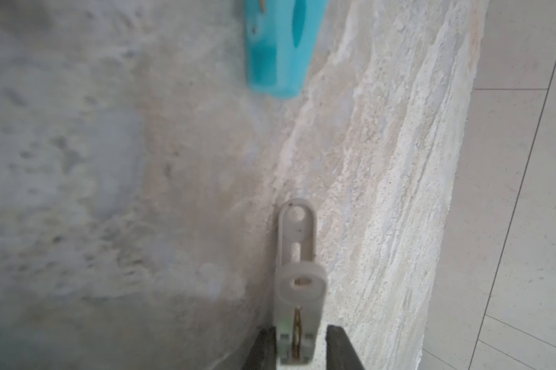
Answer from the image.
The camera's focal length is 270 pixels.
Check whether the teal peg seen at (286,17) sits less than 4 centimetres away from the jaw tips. no
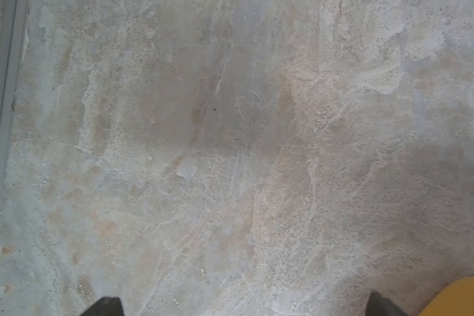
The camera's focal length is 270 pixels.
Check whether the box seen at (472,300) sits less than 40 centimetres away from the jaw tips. yes
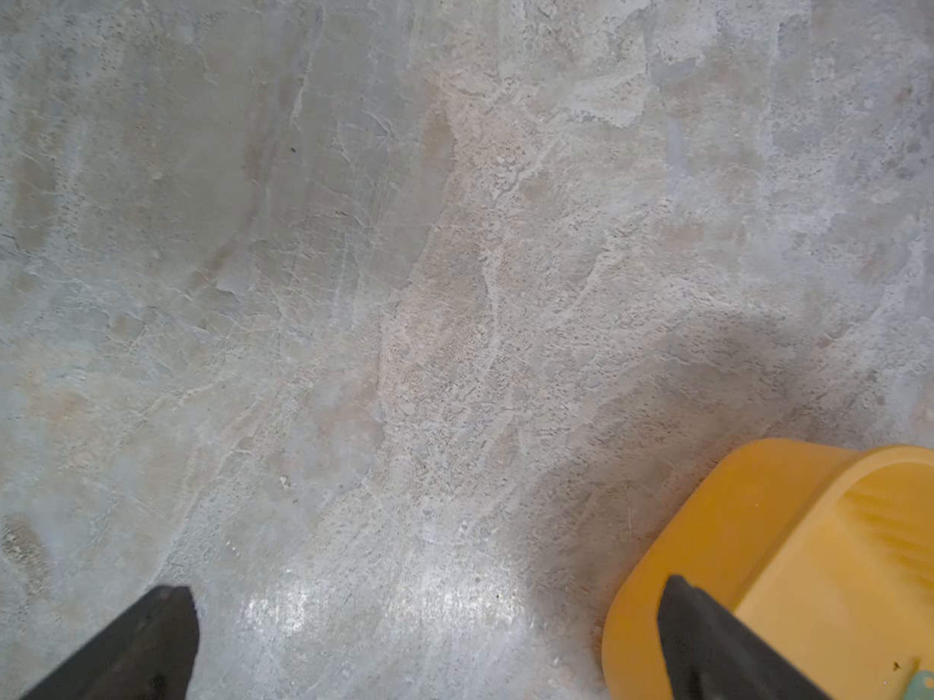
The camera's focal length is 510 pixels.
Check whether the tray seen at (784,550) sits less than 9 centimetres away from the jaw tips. no
